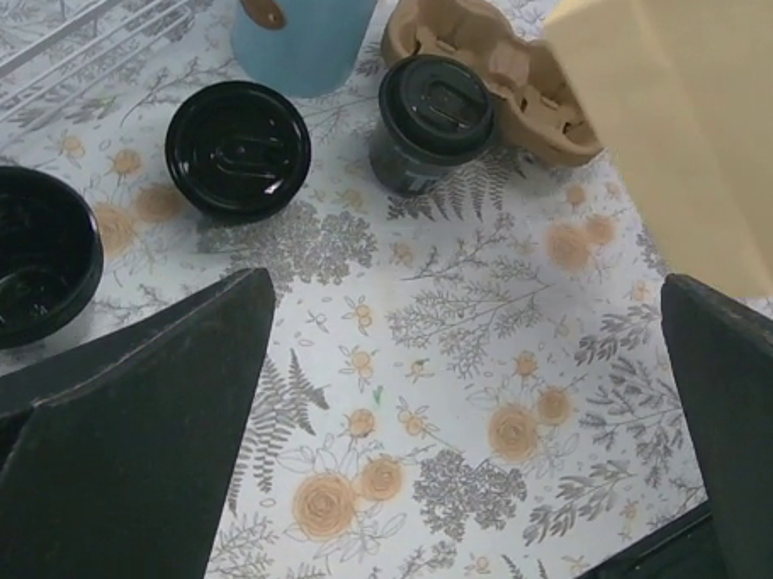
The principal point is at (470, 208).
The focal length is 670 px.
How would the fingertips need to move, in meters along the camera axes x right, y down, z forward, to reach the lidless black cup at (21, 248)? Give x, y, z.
[-0.257, 0.005, 0.230]
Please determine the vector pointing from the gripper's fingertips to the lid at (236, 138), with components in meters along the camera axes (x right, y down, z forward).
[-0.154, -0.064, 0.291]
